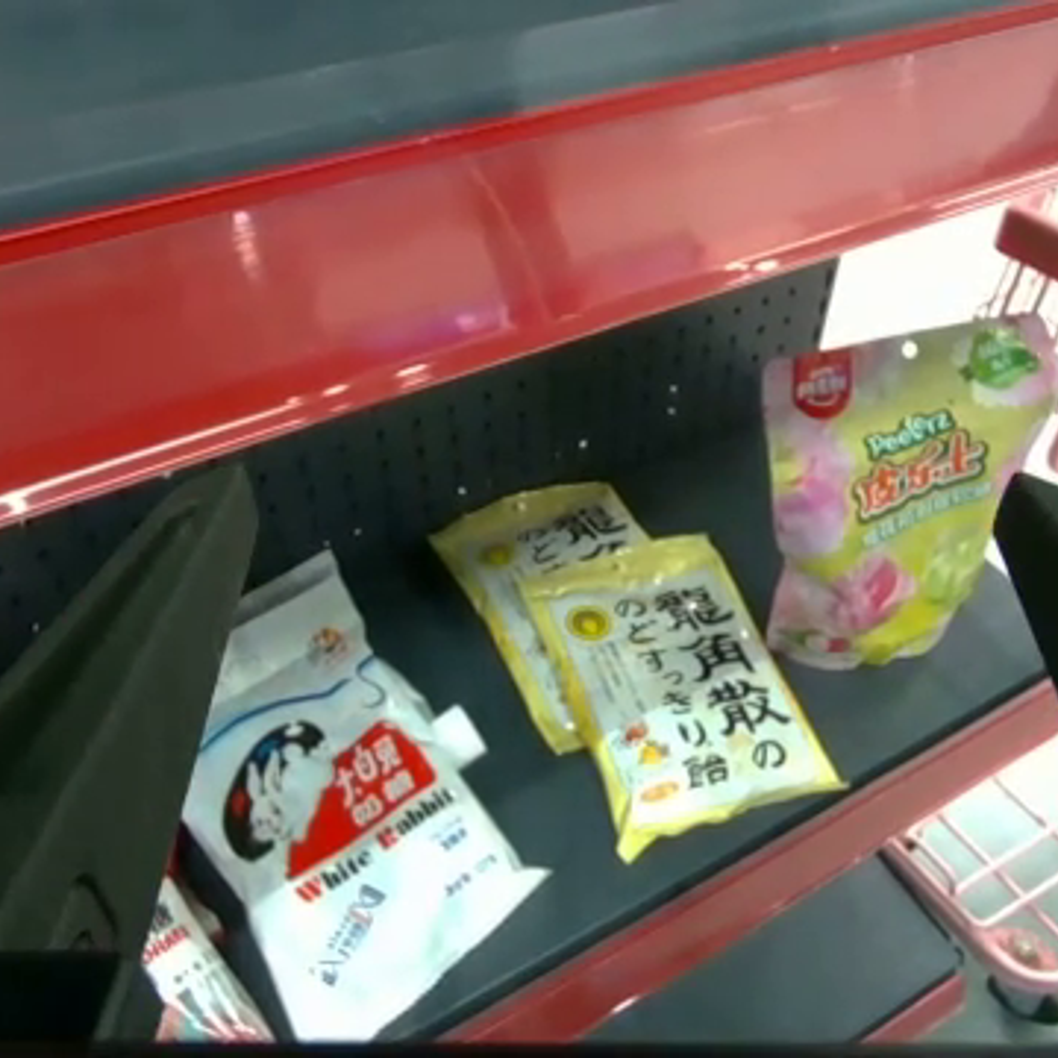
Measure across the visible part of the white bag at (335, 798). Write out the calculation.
Physical size ≈ 12.2 cm
Opposite edges: (224, 873), (436, 731)
Apparent size = √((436 − 224)² + (873 − 731)²) = 255 px
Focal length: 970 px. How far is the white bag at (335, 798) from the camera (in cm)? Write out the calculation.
Depth = focal length × physical size / apparent size = 970 × 12.2 / 255 = 46.4 cm
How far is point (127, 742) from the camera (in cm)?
8.9
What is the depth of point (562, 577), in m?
0.603
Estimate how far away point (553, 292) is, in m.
0.173
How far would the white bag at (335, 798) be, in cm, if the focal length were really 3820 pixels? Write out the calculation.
Depth = focal length × physical size / apparent size = 3820 × 12.2 / 255 = 182.8 cm
